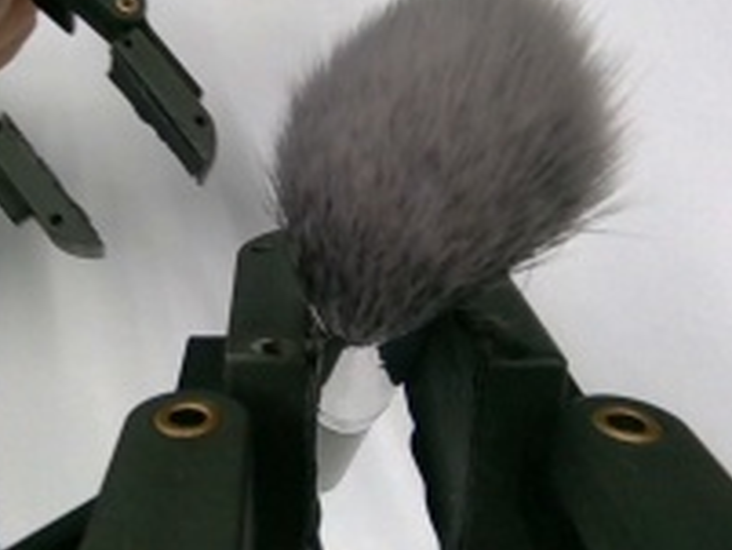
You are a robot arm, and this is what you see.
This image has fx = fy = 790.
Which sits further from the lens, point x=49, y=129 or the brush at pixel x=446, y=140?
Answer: point x=49, y=129
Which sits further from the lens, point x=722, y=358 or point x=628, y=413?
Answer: point x=722, y=358
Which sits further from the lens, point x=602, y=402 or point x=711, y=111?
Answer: point x=711, y=111
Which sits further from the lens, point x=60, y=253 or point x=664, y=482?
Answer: point x=60, y=253
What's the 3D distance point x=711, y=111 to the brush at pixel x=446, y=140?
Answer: 27.5 centimeters
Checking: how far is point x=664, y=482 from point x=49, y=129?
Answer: 37.6 centimeters
